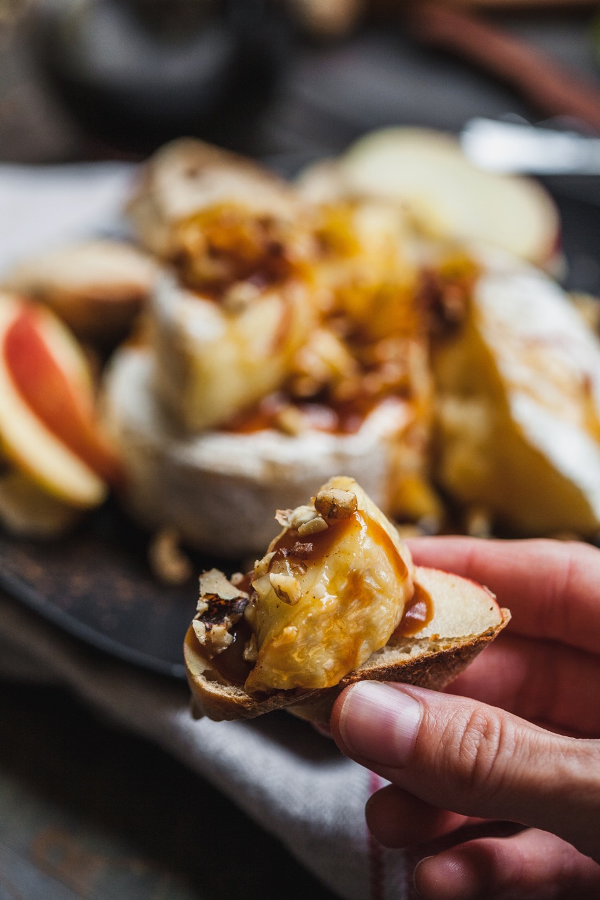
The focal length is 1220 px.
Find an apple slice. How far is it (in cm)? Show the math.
Position in the image: (442, 191)
Endpoints: (317, 164), (558, 230)
Size in the image = √((558 - 317)² + (230 - 164)²) = 250 px
True size ≈ 7.5 cm
Distance from the camera = focal length · true size / size in the image = 1220 · 7.5 / 250 = 36.6 cm
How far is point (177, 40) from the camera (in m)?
0.406
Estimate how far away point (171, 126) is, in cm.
41.2
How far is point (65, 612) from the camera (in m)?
0.238
